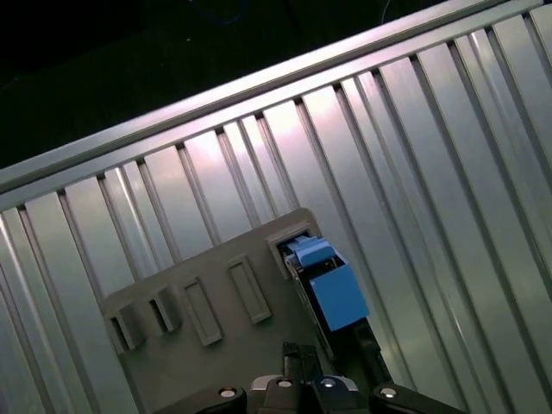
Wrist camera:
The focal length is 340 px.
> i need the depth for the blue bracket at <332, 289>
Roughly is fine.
161 mm
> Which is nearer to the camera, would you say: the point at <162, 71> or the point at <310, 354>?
The point at <310, 354>
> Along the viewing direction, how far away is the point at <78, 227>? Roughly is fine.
313 mm
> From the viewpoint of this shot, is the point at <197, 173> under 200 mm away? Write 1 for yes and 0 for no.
0
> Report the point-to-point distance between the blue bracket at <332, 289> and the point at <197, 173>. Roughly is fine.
198 mm
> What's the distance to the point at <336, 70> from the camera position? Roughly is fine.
320 mm
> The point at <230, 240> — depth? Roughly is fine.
310 mm
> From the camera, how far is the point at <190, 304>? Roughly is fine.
297 mm
